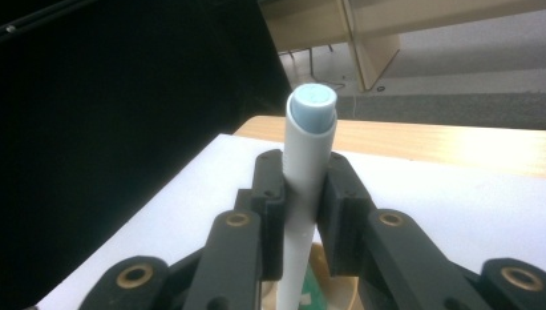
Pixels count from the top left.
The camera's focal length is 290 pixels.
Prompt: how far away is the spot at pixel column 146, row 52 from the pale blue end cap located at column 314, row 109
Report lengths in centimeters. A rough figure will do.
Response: 130

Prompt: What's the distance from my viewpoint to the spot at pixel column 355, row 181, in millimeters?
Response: 81

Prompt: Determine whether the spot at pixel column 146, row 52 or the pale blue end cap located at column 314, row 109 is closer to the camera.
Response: pale blue end cap located at column 314, row 109

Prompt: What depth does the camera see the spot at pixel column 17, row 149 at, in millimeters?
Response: 931

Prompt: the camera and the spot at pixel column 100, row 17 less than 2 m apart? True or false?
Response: True.

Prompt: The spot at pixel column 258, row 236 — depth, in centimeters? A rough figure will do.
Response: 6

